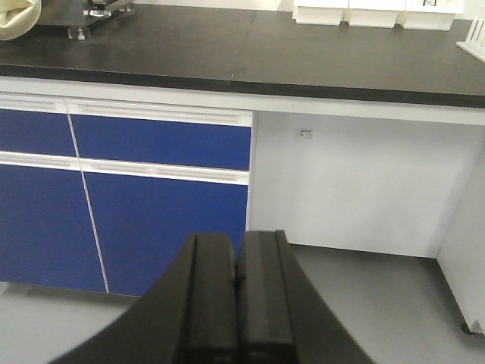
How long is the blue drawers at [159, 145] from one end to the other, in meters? Approximately 0.383 m.
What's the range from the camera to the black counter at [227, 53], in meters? Approximately 0.851 m.
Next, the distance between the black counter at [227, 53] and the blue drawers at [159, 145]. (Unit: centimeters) Approximately 25.9 cm.
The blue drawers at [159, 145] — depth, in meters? Approximately 0.817 m.
